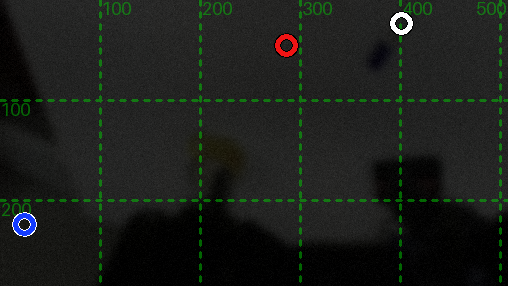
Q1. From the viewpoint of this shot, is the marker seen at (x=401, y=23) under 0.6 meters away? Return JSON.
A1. {"estimate": true}

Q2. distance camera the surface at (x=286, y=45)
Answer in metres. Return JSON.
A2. {"estimate_m": 0.471}

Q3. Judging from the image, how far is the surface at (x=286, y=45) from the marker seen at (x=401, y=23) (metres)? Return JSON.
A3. {"estimate_m": 0.168}

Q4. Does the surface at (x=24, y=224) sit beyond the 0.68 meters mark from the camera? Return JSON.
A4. {"estimate": true}

